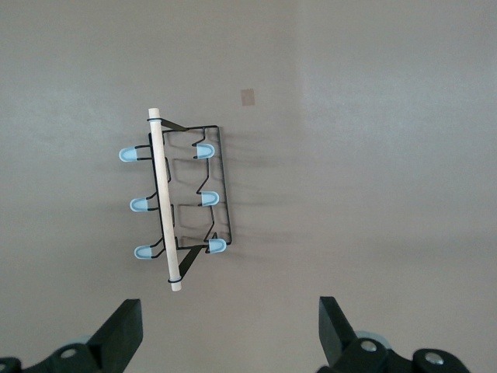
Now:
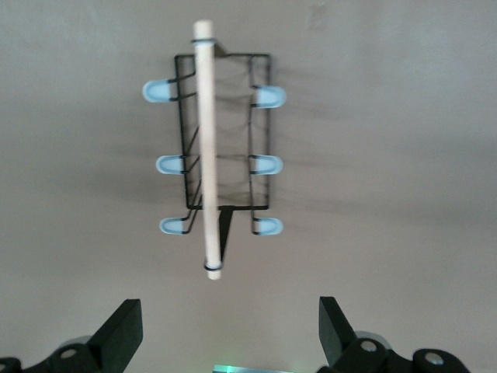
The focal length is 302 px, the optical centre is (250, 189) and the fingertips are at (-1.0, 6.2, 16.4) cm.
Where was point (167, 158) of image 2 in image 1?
[137, 200]
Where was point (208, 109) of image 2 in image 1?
[160, 161]
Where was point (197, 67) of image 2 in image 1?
[152, 135]
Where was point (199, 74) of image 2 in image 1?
[153, 140]
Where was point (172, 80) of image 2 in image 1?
[139, 146]
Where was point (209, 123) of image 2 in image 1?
[161, 170]
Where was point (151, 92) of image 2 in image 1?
[124, 155]
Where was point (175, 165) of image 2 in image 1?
[144, 205]
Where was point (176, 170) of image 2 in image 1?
[144, 208]
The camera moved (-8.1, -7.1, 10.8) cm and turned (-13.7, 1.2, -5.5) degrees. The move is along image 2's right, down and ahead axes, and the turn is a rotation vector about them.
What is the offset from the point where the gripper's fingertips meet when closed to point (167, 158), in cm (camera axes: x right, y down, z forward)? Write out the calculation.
Same point in image 1: (137, 200)
Lens distortion: small
With the camera's turn undone = (137, 200) rotated by (13.7, -1.2, 5.5) degrees = (130, 115)
Parallax in y = 115 − 158 = -43 px
Pixels from centre = 115 − 189 = -74 px
Depth = (focal length × move down − pixels from centre × move ahead) ÷ parallax = (302 × (-7.1) − (-74) × 10.8) ÷ (-43) = (-2144.2 − (-799.2)) ÷ (-43) = -1345 ÷ (-43) = 31.3 cm
Right of the camera ≈ -8.7 cm
Down from the camera ≈ -3.3 cm
Offset = (right, down, depth) − fingertips = (-8.7, -3.3, 31.3) − (-1.0, 6.2, 16.4) = (-7.7, -9.5, 14.9) cm
Would the fingertips close on that exact spot? no
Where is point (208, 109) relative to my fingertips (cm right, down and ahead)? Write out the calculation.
Same point in image 1: (160, 161)
Lens distortion: small
With the camera's turn undone = (160, 161) rotated by (13.7, -1.2, 5.5) degrees = (155, 75)
Parallax in x = 155 − 208 = -53 px
Pixels from centre = 155 − 250 = -95 px
Depth = (focal length × move right − pixels from centre × move ahead) ÷ parallax = (302 × (-8.1) − (-95) × 10.8) ÷ (-53) = (-2446.2 − (-1026)) ÷ (-53) = -1420.2 ÷ (-53) = 26.8 cm
Right of the camera = (x − centre x) × depth ÷ focal length = (208 − 250) × 26.8 ÷ 302 = -3.7 cm
Down from the camera = (y − centre y) × depth ÷ focal length = (109 − 189) × 26.8 ÷ 302 = -7.1 cm
Offset = (right, down, depth) − fingertips = (-3.7, -7.1, 26.8) − (-1.0, 6.2, 16.4) = (-2.7, -13.3, 10.4) cm
Would the fingertips close on that exact spot? no
